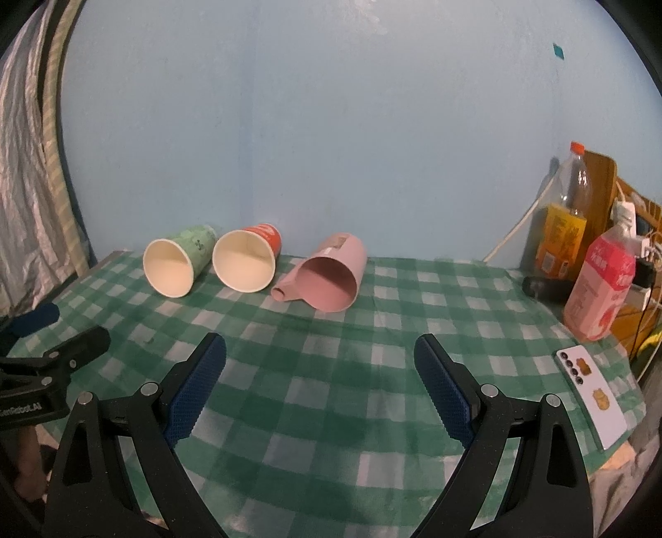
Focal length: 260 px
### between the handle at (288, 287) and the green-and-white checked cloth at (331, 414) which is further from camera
The handle.

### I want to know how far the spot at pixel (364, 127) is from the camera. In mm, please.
325 mm.

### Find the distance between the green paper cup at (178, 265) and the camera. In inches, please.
14.2 in.

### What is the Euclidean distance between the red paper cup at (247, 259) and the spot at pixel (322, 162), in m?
0.187 m.

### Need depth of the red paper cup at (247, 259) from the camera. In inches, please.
15.4 in.

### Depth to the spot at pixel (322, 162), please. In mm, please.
357 mm.

